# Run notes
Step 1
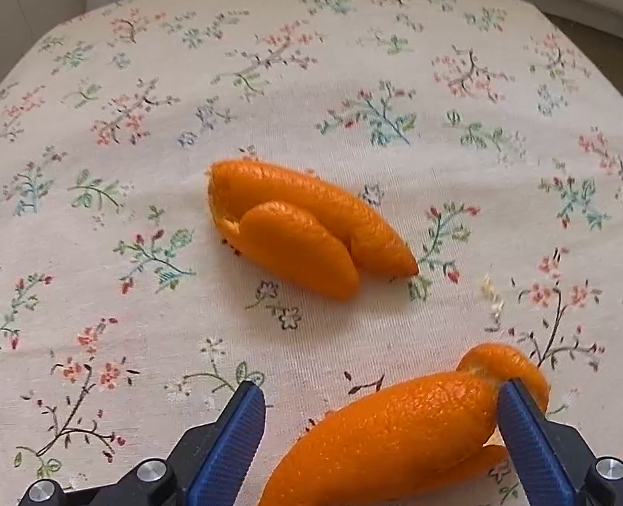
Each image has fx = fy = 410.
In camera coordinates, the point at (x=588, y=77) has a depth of 0.233 meters.
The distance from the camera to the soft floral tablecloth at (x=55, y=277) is 0.171 meters.
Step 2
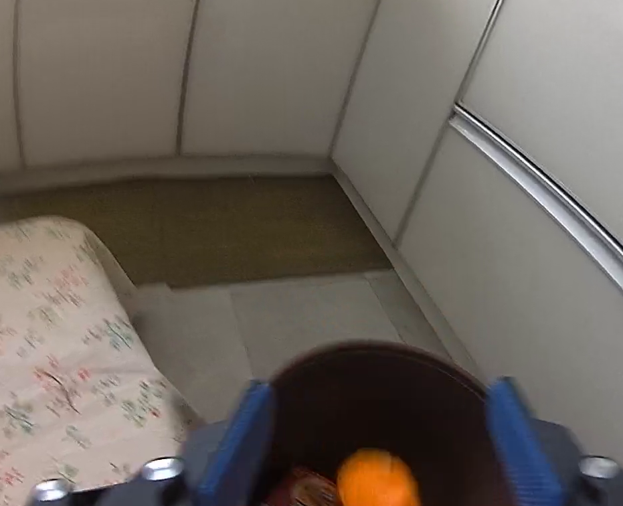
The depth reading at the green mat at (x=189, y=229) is 0.886 meters.
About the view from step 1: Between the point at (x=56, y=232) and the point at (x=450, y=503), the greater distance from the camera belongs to the point at (x=56, y=232).
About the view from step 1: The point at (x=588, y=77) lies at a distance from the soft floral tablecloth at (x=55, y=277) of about 0.356 meters.
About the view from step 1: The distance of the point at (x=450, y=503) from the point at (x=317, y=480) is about 0.053 meters.
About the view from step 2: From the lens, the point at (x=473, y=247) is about 0.623 meters away.
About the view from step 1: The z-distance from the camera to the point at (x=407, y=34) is 0.245 meters.
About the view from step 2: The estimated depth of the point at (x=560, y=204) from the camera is 0.461 meters.
